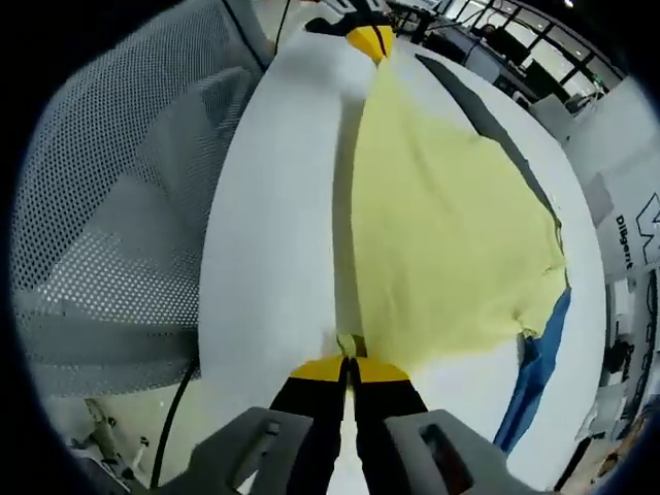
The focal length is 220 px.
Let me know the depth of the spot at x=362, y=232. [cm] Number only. 15.9
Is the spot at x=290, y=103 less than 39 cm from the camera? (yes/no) yes
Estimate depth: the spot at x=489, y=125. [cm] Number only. 27.2
